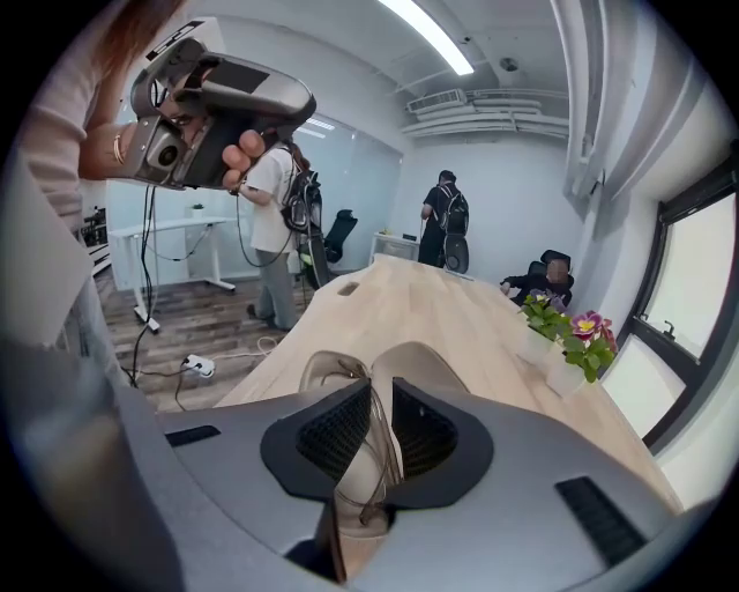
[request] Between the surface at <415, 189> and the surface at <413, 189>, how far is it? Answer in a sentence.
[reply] The segment joining the surface at <413, 189> and the surface at <415, 189> has a length of 0.03 m.
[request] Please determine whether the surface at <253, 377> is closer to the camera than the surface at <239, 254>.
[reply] Yes.
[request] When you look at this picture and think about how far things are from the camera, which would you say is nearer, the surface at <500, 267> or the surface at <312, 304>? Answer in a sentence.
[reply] Checking the surface at <500, 267> against the surface at <312, 304>, the one with less depth is the surface at <312, 304>.
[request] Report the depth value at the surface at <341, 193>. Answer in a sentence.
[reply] The distance between the lens and the surface at <341, 193> is 2.55 m.
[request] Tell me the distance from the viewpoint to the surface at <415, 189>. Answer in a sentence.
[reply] From where the picture was taken, the surface at <415, 189> is about 2.92 m away.
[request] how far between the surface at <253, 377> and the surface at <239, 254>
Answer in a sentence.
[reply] The real-world distance between the surface at <253, 377> and the surface at <239, 254> is approximately 2.36 m.
